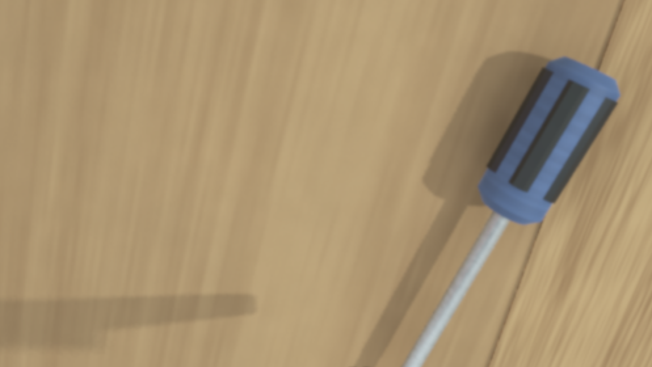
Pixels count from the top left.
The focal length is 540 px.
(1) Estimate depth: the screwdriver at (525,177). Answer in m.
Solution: 0.146 m
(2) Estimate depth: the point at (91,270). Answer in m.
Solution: 0.196 m
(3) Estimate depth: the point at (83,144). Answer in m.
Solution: 0.180 m
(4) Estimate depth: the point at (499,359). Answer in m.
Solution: 0.191 m
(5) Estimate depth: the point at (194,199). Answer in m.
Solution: 0.183 m
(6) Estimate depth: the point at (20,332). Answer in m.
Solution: 0.207 m
